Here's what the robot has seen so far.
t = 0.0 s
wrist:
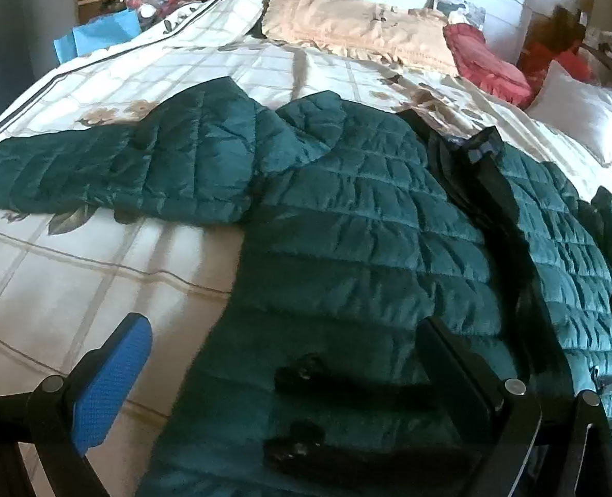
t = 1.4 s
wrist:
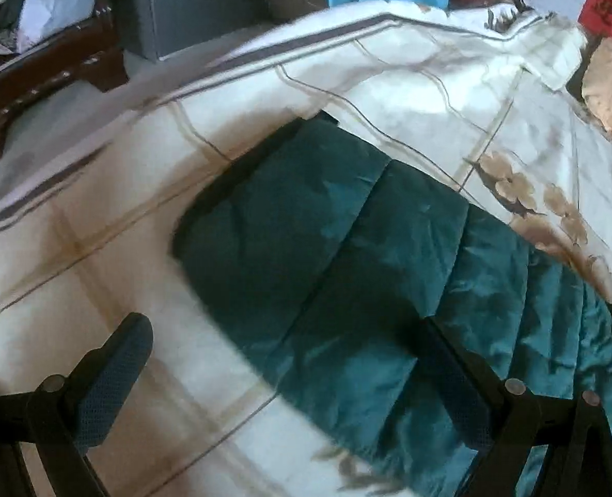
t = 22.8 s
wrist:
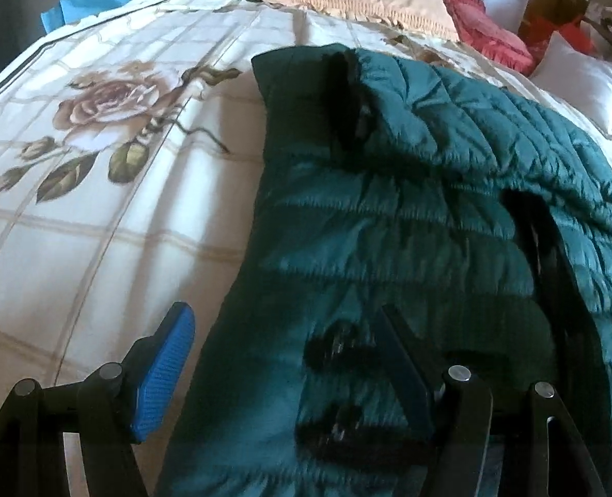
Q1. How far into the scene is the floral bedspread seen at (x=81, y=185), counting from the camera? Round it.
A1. 8 in

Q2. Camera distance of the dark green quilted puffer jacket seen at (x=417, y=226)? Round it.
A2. 8 in

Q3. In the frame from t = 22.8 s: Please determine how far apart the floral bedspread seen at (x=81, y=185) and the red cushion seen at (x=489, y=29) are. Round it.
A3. 47 in

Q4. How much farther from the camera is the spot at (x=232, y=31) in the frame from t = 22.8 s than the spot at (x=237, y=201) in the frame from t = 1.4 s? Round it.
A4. 13 in

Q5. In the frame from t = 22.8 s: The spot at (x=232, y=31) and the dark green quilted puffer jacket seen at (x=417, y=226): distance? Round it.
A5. 19 in

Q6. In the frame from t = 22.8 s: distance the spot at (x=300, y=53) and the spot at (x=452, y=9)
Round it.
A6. 39 in

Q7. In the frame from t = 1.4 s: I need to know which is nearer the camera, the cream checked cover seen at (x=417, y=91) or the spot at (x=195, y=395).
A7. the spot at (x=195, y=395)

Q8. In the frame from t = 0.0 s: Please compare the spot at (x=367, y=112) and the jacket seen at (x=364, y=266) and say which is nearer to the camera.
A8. the jacket seen at (x=364, y=266)

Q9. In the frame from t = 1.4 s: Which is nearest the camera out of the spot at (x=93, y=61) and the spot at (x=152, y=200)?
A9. the spot at (x=152, y=200)

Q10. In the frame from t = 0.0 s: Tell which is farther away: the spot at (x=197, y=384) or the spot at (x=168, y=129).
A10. the spot at (x=168, y=129)

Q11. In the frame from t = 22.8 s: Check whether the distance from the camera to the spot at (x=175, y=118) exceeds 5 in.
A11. yes

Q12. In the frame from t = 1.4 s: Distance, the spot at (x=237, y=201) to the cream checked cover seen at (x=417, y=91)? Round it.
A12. 7 in

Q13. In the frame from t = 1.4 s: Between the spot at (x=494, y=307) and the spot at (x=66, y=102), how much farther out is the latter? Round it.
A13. 28 in

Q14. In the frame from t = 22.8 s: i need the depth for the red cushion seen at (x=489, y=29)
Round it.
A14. 30 in

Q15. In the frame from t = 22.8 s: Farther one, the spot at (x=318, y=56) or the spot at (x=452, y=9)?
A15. the spot at (x=452, y=9)

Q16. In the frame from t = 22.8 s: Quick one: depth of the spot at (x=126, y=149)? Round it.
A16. 10 in

